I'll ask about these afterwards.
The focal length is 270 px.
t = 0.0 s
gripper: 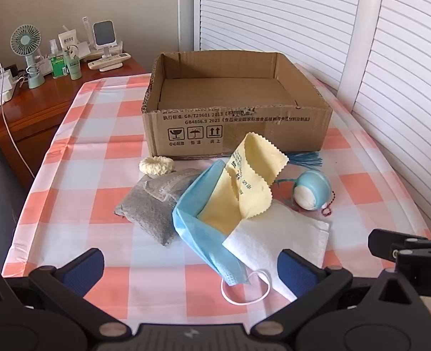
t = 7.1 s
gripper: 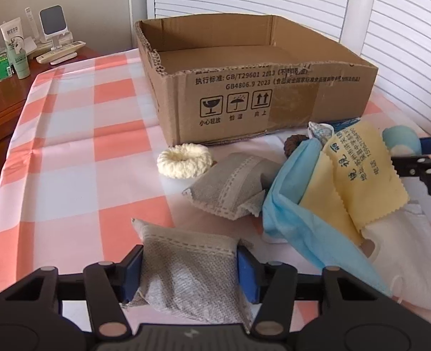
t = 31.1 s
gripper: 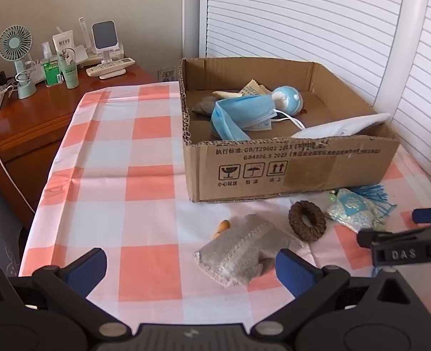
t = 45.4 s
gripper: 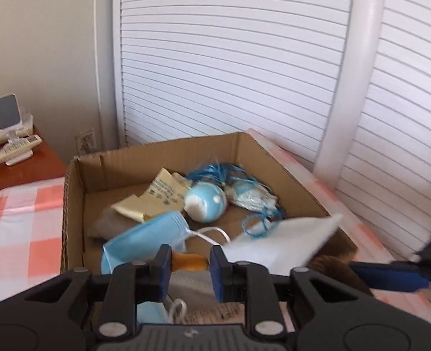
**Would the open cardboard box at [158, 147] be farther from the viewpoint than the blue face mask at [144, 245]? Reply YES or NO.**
YES

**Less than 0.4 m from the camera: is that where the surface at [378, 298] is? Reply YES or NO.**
YES

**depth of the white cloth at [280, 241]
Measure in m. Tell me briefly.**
Looks like 0.225 m.

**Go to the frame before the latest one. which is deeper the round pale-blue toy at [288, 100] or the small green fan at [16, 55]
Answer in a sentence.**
The small green fan is more distant.

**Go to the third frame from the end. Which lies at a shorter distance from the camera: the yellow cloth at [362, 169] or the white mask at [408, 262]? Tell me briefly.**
the white mask

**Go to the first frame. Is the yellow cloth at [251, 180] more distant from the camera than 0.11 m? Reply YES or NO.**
YES

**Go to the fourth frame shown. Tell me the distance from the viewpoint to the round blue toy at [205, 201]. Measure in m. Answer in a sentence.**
I'd estimate 0.291 m.

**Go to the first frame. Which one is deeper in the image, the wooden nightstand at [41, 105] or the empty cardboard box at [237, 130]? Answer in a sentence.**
I'd go with the wooden nightstand.

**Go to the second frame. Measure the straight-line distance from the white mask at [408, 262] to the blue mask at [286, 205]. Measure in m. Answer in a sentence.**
That's roughly 0.099 m.

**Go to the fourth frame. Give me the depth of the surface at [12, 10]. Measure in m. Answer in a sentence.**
It's 0.495 m away.

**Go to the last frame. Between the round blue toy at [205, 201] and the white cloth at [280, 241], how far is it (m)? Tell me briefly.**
About 0.100 m.

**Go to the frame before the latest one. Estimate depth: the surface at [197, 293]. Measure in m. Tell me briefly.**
Around 0.208 m.

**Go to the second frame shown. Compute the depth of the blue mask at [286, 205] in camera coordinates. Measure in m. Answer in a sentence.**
It's 0.146 m away.

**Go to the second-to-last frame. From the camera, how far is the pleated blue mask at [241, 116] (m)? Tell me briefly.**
0.321 m or so.

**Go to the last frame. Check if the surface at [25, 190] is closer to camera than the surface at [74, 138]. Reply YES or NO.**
YES

